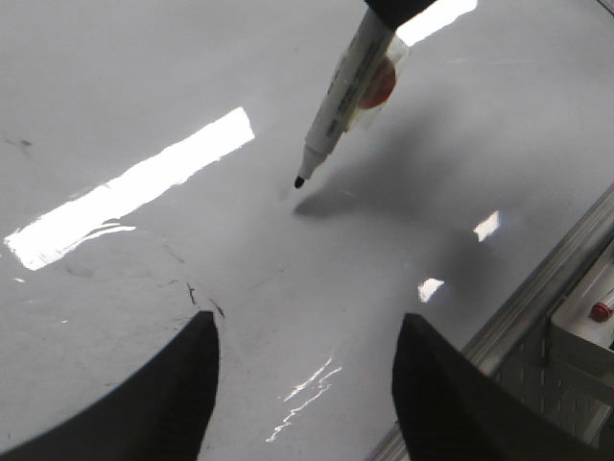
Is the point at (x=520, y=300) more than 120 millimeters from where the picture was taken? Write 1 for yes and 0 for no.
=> 1
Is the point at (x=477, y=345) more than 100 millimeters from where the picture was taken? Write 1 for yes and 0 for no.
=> 1
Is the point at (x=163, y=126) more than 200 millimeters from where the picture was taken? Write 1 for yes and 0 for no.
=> 1
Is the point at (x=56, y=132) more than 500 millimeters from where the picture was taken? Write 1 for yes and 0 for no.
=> 0
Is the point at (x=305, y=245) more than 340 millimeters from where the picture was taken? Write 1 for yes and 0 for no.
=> 0
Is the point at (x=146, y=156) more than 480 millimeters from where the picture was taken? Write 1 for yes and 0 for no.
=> 0
